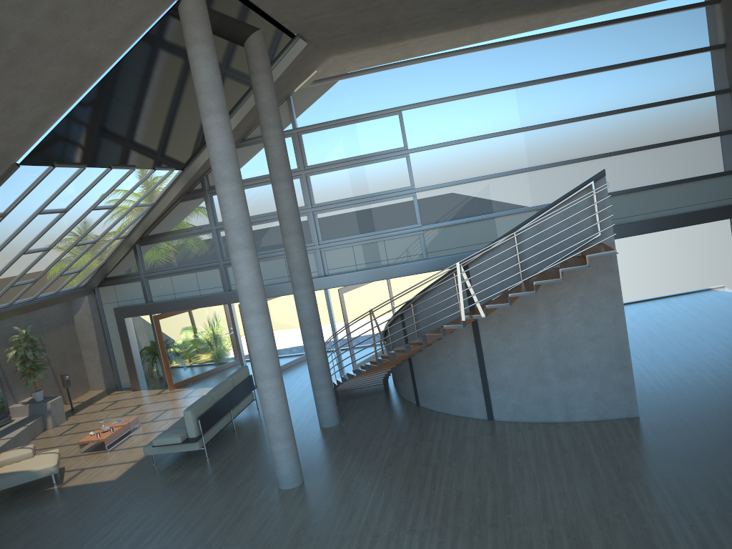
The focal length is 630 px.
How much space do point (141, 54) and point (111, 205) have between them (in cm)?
489

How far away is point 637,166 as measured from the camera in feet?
46.8

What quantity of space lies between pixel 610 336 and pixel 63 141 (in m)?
8.51

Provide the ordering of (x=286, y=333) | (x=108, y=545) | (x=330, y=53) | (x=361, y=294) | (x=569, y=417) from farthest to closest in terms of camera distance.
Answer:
(x=286, y=333)
(x=361, y=294)
(x=330, y=53)
(x=569, y=417)
(x=108, y=545)

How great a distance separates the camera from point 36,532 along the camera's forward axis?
30.0ft

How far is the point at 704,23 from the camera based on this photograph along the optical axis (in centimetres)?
1387

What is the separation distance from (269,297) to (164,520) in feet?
23.0

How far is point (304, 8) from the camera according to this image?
10.5m

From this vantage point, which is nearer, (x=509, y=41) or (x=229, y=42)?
(x=229, y=42)

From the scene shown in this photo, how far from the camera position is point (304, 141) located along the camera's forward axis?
14698 mm

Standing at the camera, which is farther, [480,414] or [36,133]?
[480,414]

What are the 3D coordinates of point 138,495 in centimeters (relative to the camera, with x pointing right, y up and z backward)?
(-353, -342, -983)

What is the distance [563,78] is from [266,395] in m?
9.77

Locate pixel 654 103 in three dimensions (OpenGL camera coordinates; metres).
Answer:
(6.37, 3.78, -14.00)

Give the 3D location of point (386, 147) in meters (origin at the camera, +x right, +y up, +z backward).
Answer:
(0.46, 2.89, -14.43)

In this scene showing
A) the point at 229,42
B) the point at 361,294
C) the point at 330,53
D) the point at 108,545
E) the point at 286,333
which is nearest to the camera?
the point at 108,545

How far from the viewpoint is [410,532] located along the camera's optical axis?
7276 millimetres

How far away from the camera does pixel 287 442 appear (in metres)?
8.99

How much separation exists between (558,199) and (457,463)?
399 cm

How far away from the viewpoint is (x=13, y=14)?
21.5 feet

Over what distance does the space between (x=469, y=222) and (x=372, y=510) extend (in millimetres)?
8066

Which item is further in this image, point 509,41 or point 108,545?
point 509,41

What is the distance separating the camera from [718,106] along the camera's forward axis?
14.0 metres
